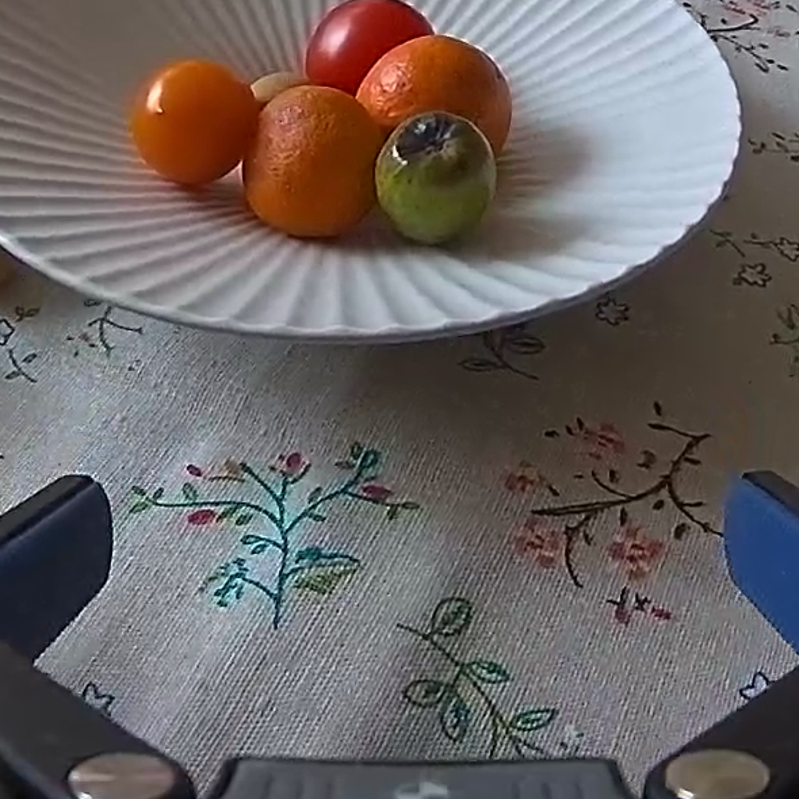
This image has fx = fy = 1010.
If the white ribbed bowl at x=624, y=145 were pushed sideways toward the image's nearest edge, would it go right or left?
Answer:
right
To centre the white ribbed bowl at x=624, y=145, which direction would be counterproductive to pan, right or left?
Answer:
left
